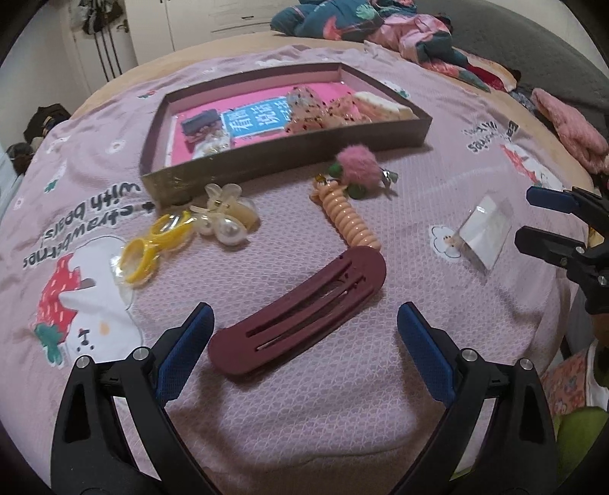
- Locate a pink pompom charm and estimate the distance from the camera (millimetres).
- x=360, y=171, 174 mm
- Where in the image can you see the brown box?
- x=289, y=156
